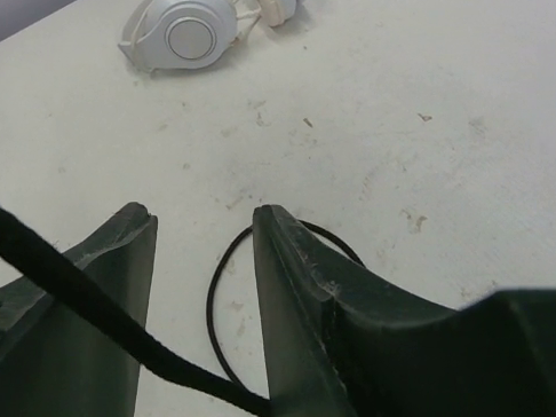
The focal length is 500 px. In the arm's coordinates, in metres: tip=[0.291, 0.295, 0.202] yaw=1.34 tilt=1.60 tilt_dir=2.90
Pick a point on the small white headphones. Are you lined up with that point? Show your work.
Small white headphones: pixel (181, 31)
Spot straight below the gripper: (295, 399)
Offset right in the picture ≈ -0.064 m
Offset up in the picture ≈ 0.308 m
Picture right, in the arm's axes = (cos(yaw), sin(yaw)) = (cos(1.34), sin(1.34)) = (0.229, 0.973)
Picture up, in the arm's axes = (-sin(yaw), cos(yaw)) = (-0.973, 0.229)
Move = offset right × picture right + offset up × picture up = -0.064 × (0.229, 0.973) + 0.308 × (-0.973, 0.229) = (-0.314, 0.008) m
New position = tip + move = (0.291, 0.295) + (-0.314, 0.008) = (-0.023, 0.303) m
Length of the move = √((-0.314)² + 0.008²) = 0.314 m
Lined up (within 0.02 m)? 0.314 ≥ 0.02, so no
